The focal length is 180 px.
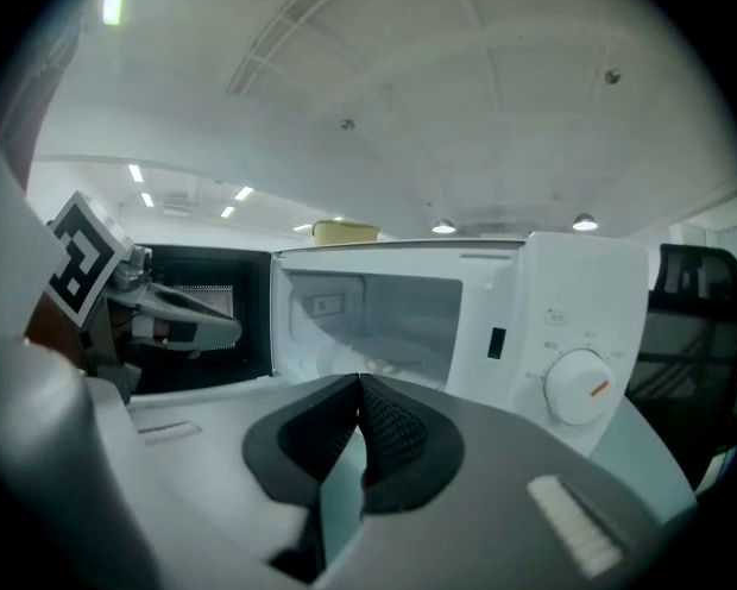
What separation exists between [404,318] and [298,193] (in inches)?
126.91

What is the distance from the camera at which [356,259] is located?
18.8 cm

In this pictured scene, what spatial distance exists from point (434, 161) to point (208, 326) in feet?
13.22

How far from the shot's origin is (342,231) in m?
0.26

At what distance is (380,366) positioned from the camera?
33.0 cm

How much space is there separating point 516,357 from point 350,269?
0.552ft

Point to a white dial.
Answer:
(574, 387)

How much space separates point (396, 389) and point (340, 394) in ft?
0.10

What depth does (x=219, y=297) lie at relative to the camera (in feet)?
0.80

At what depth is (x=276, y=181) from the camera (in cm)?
235.9

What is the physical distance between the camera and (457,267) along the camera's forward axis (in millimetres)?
132

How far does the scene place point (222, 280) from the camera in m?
0.24

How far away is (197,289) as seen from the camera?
0.710 ft

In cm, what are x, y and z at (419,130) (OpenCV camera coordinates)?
(85.7, -269.7, 223.5)

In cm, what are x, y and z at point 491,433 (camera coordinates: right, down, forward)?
(4.2, 4.8, 4.6)

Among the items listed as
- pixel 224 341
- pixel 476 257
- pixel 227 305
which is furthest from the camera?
pixel 227 305

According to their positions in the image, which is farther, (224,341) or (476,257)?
(224,341)

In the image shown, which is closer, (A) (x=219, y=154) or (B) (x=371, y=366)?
(B) (x=371, y=366)
